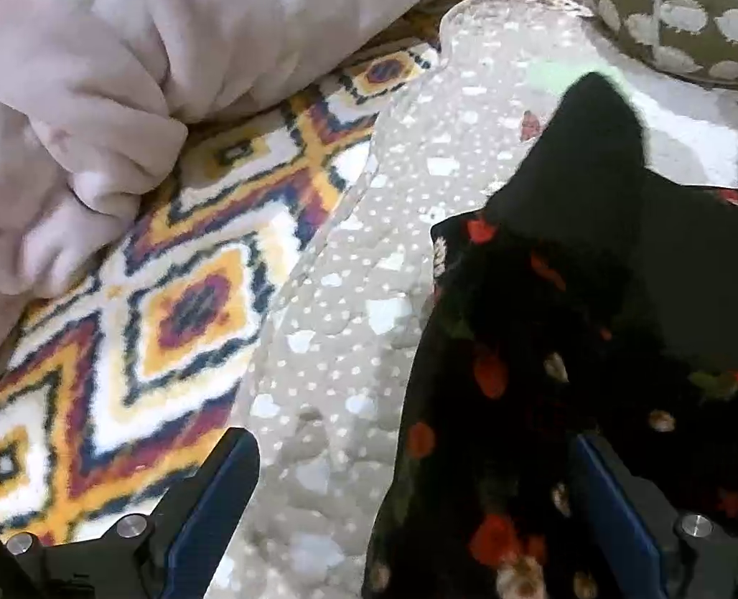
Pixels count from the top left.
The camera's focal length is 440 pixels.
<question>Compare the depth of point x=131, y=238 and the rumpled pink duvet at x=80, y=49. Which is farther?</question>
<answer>Probably point x=131, y=238.</answer>
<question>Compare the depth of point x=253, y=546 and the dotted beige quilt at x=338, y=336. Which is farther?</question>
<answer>Probably the dotted beige quilt at x=338, y=336.</answer>
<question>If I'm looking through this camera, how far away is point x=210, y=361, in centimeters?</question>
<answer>I'd estimate 19.0 centimeters.</answer>
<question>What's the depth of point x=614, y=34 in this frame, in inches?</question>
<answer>Its depth is about 12.7 inches.</answer>
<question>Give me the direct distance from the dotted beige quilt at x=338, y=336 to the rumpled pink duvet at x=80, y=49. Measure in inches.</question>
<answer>I'd say 7.3 inches.</answer>
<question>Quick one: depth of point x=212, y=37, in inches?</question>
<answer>I'd estimate 8.0 inches.</answer>
